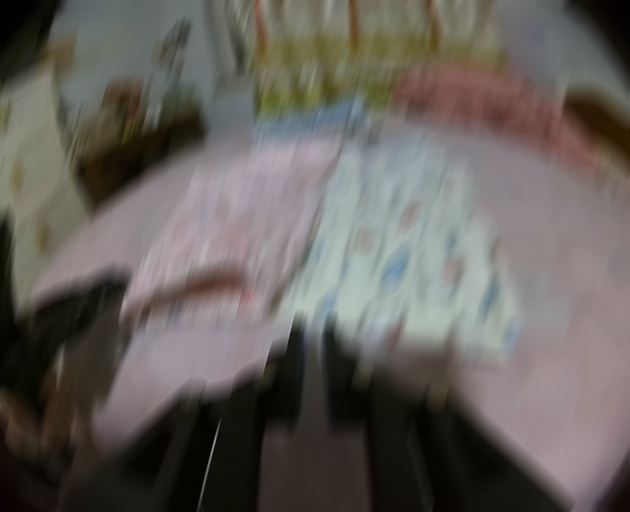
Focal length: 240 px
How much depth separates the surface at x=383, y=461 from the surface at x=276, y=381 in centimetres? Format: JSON {"estimate_cm": 3.4}
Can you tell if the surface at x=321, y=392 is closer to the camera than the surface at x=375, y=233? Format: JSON {"estimate": true}
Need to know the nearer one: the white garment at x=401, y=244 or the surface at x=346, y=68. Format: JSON {"estimate": "white garment at x=401, y=244"}
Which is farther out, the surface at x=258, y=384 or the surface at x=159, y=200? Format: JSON {"estimate": "surface at x=159, y=200"}
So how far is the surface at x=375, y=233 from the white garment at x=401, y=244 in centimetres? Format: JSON {"estimate_cm": 2.6}
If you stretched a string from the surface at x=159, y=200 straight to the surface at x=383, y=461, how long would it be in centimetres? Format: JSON {"estimate_cm": 52.1}
